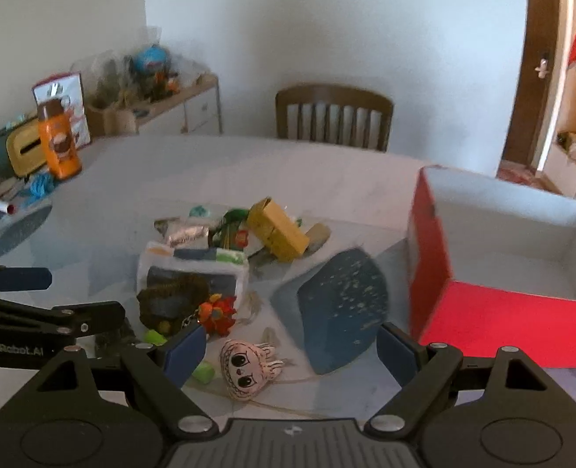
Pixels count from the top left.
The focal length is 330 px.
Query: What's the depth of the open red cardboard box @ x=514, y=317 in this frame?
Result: roughly 22 cm
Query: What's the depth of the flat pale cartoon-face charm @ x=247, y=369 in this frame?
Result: roughly 25 cm
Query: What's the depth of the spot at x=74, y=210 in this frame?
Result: roughly 52 cm
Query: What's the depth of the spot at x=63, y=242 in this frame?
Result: roughly 44 cm
